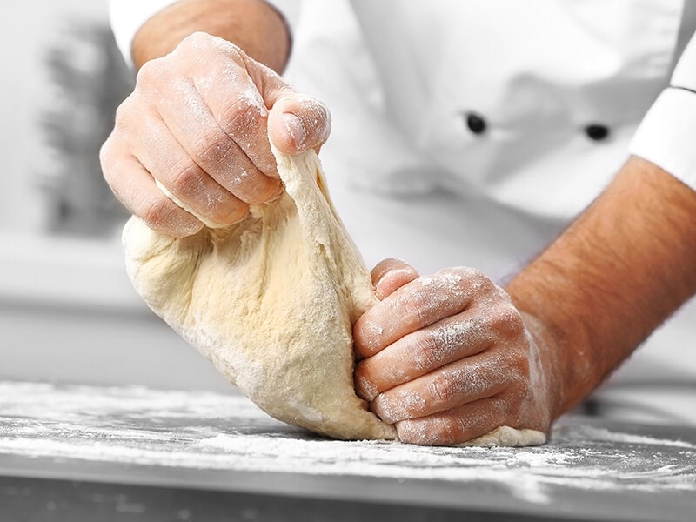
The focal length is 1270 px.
In the real world, how long is the dough at (276, 303)? Report lengths in centimeters.
=> 24.0
For this image, determine the depth of the dough at (276, 303). Report lengths in centimeters.
=> 64.9
